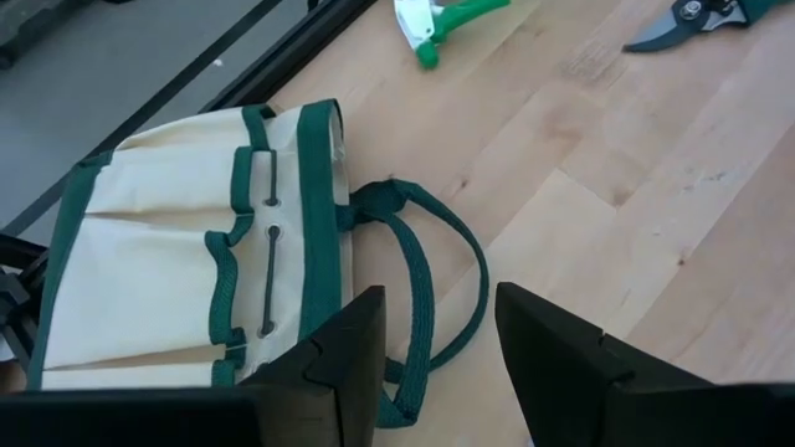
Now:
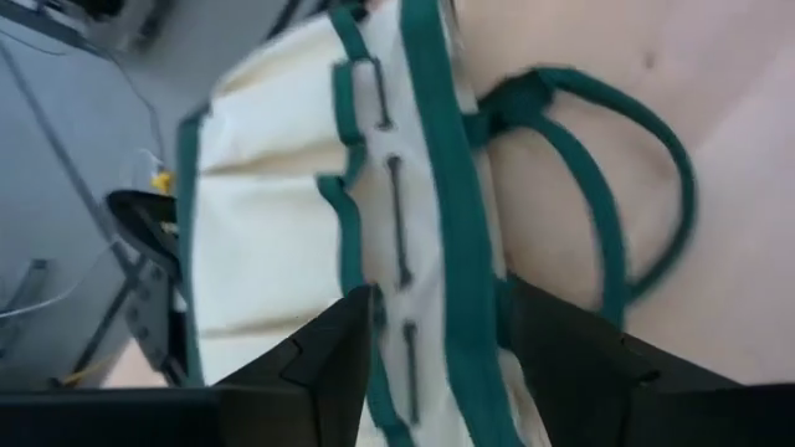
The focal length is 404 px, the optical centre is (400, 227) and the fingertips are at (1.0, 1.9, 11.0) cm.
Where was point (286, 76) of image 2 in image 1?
[193, 147]
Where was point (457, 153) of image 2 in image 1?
[327, 233]
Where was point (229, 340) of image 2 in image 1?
[81, 371]
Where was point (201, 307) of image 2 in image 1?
[53, 339]
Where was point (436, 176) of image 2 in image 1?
[306, 248]
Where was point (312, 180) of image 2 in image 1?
[201, 235]
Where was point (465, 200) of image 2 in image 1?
[325, 268]
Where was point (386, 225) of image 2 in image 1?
[258, 281]
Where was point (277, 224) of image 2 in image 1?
[160, 267]
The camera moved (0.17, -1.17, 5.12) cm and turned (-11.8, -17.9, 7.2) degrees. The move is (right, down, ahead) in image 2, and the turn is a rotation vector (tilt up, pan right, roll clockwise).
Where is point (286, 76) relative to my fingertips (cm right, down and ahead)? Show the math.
Same point in image 1: (193, 147)
Lens distortion: small
With the camera's turn undone = (193, 147) rotated by (11.8, 17.9, -7.2) degrees = (315, 87)
Disparity in x = 315 - 286 = 29 px
Pixels from centre = 315 - 400 = -85 px
Depth = (focal length * move right - pixels from centre * move ahead) / disparity = (404 * 0.17 - (-85) * 5.12) / 29 = (68.68 - (-435.2)) / 29 = 503.88 / 29 = 17.4 cm
Right of the camera = (x - centre x) * depth / focal length = (286 - 400) * 17.4 / 404 = -4.9 cm
Down from the camera = (y - centre y) * depth / focal length = (76 - 227) * 17.4 / 404 = -6.5 cm
Offset = (right, down, depth) - fingertips = (-4.9, -6.5, 17.4) - (1.0, 1.9, 11.0) = (-5.9, -8.4, 6.4) cm
Between the fingers? no
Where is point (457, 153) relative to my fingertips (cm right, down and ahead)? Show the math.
Same point in image 1: (327, 233)
Lens distortion: small
With the camera's turn undone = (327, 233) rotated by (11.8, 17.9, -7.2) degrees = (450, 150)
Disparity in x = 450 - 457 = -7 px, too small to triangulate
Depth: about 16.5 cm
Right of the camera = (x - centre x) * depth / focal length = (457 - 400) * 16.5 / 404 = 2.3 cm
Down from the camera = (y - centre y) * depth / focal length = (153 - 227) * 16.5 / 404 = -3.0 cm
Offset = (right, down, depth) - fingertips = (2.3, -3.0, 16.5) - (1.0, 1.9, 11.0) = (1.3, -4.9, 5.5) cm
Between the fingers? no
